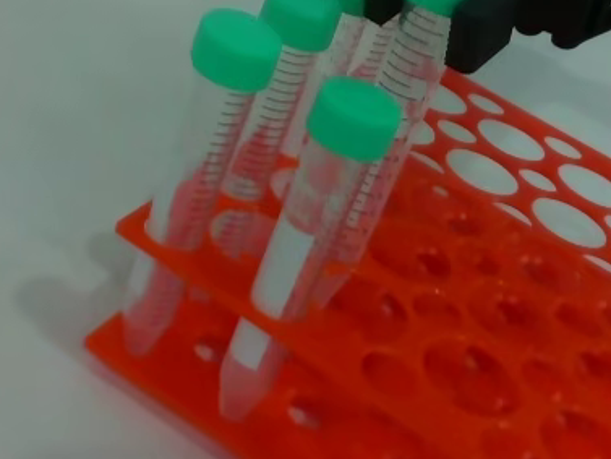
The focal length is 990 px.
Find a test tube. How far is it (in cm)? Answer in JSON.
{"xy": [237, 47], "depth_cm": 22.8}
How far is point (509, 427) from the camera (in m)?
0.255
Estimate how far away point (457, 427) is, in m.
0.246
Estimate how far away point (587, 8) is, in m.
0.248
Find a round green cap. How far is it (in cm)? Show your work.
Location: (302, 13)
Edges: (264, 2), (336, 26)
Span in the image = sqrt((336 - 264)^2 + (26 - 2)^2) = 76 px
Physical span: about 2.0 cm
Distance = focal length * physical span / span in the image = 990 * 2.0 / 76 = 26.1 cm
